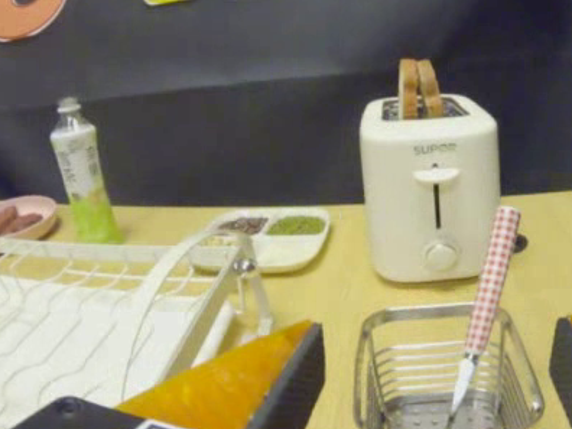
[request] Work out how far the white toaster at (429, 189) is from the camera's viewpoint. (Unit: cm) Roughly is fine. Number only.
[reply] 37
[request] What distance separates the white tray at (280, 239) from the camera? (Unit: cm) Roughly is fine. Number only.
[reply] 56
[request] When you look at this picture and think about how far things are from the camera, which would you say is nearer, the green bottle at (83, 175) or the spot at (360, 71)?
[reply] green bottle at (83, 175)
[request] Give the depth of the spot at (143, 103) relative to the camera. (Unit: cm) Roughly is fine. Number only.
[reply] 77
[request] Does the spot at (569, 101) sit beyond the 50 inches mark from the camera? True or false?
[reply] False.
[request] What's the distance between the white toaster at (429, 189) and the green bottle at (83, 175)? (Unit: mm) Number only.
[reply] 430
